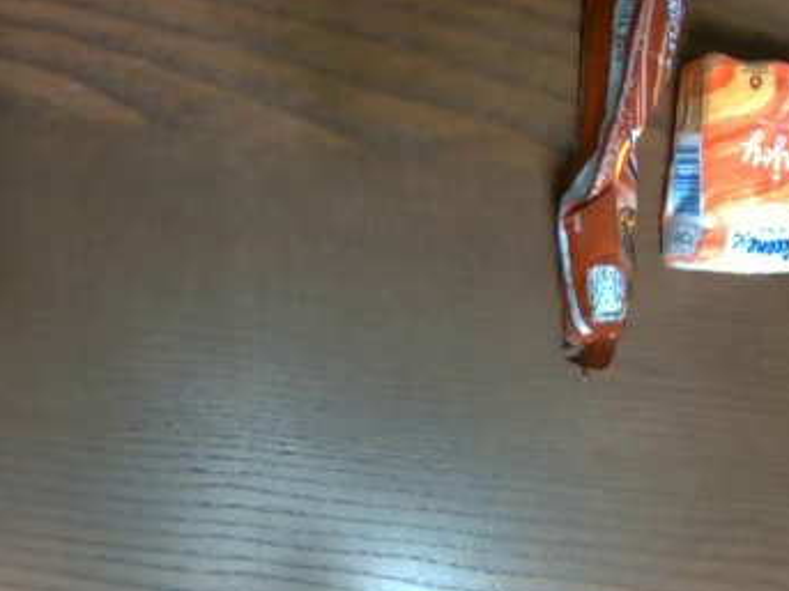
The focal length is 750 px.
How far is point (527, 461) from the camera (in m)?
0.309
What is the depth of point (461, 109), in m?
0.274
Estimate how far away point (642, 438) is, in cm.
31.4
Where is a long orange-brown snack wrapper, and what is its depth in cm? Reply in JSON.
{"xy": [599, 290], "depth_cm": 25.4}
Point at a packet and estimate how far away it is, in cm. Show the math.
Pixel: (757, 106)
Opposite edges: (736, 273), (762, 63)
Apparent span = √((762 − 736)² + (273 − 63)²) = 212 px
True span ≈ 7.2 cm
Distance = focal length × true span ÷ apparent span = 750 × 7.2 ÷ 212 = 25.5 cm
